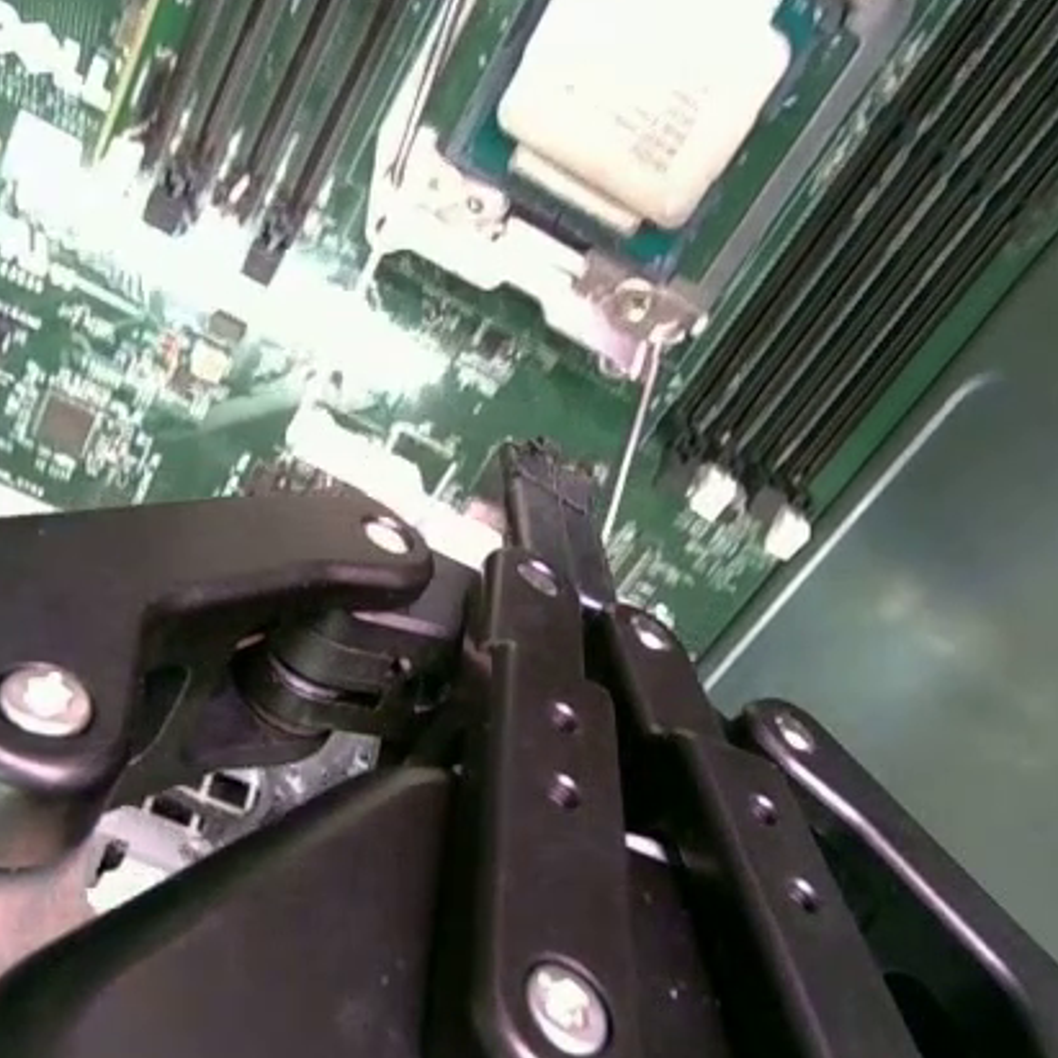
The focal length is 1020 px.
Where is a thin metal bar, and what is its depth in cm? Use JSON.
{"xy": [629, 451], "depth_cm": 22.8}
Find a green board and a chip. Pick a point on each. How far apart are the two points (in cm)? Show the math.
Green board: pixel (145, 299), depth ≈ 21.4 cm
Chip: pixel (657, 78), depth ≈ 18.4 cm
Difference in the image plane ≈ 10.7 cm
Depth difference = 21.4 − 18.4 = 3.0 cm
Straight-line distance = √(difference in the image plane² + depth difference²) = √(10.7² + 3.0²) = 11.1 cm
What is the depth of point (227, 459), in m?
0.233
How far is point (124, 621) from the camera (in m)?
0.082
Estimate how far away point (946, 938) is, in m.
0.098
